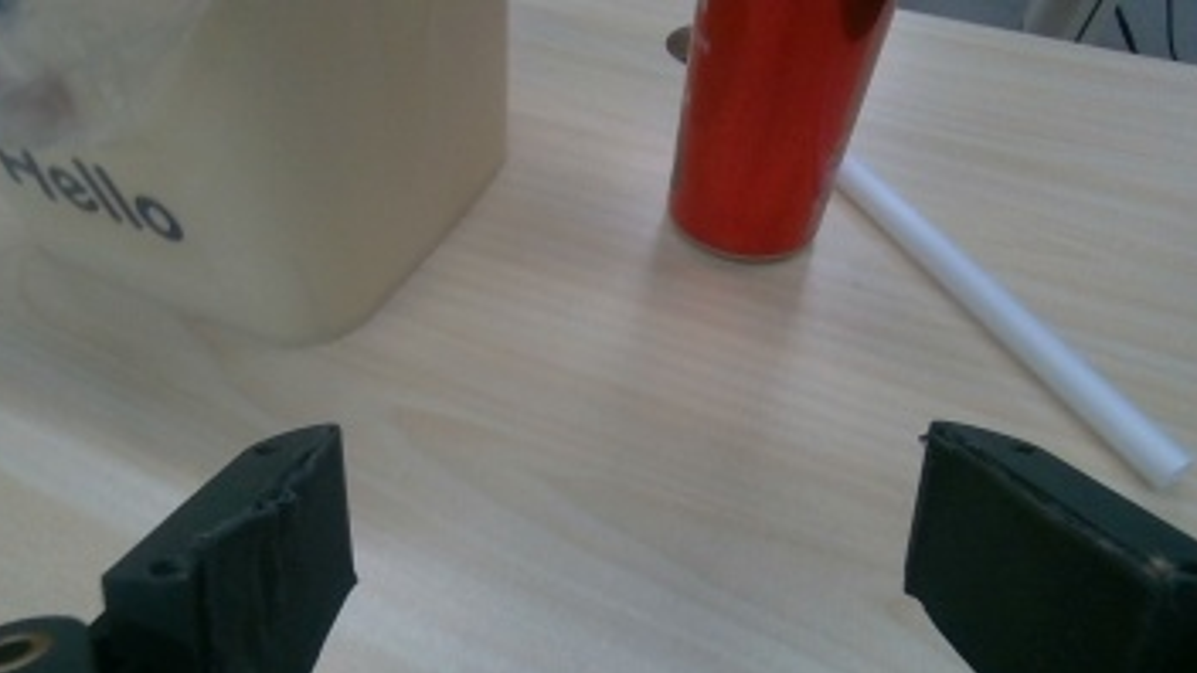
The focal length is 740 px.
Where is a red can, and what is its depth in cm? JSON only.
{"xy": [783, 52], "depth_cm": 20.7}
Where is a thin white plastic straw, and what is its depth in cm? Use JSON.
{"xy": [1140, 440], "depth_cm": 21.1}
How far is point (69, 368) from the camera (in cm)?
23.2
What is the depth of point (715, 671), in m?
0.177
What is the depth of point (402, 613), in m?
0.185
